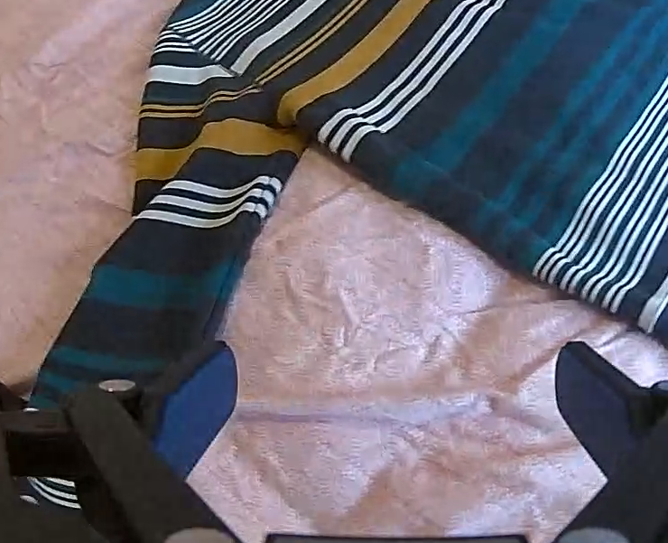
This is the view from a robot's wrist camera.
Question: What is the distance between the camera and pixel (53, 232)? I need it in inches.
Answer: Approx. 22.5in

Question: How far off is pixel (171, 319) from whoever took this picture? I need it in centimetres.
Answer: Approx. 49.5cm

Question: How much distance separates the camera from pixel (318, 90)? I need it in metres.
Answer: Approx. 0.557m

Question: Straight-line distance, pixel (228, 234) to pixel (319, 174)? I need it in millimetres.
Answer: Approx. 86mm

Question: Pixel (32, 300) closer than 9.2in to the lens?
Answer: No

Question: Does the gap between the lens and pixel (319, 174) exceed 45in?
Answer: No

